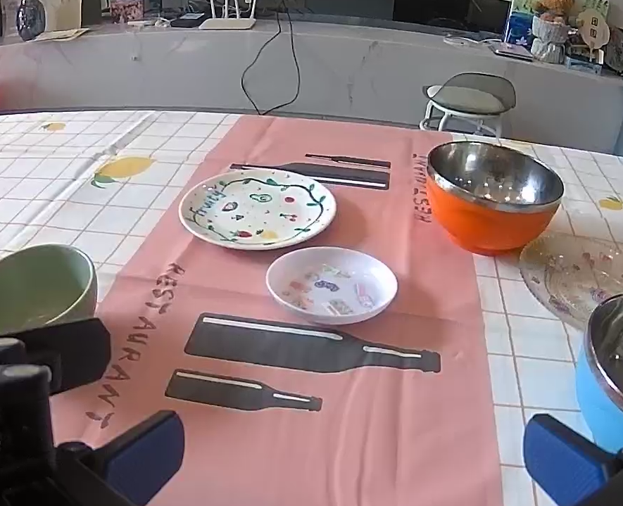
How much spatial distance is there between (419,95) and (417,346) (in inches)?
62.65

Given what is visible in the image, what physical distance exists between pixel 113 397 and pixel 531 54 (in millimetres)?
1928

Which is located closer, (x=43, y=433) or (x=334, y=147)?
(x=43, y=433)

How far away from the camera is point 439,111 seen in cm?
171.3

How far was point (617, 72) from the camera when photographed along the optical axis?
172.4cm

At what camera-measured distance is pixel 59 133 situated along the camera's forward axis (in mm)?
696

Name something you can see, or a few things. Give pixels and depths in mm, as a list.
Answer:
- small dish (331, 283): 415 mm
- orange bowl (495, 205): 405 mm

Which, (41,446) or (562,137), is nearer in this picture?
(41,446)

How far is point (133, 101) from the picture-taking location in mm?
1944

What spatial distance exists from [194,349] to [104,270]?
131 millimetres

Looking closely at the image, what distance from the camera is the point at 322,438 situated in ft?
0.98

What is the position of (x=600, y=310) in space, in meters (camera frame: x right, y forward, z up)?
(0.175, 0.285, -0.033)

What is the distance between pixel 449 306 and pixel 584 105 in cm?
165.9

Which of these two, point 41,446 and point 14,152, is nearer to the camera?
point 41,446

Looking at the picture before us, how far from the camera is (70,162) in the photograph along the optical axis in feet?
1.99

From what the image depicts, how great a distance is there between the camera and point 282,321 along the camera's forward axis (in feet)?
1.26

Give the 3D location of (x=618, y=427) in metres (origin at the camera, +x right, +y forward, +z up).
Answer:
(0.155, 0.225, -0.087)

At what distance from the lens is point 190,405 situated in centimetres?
31.3
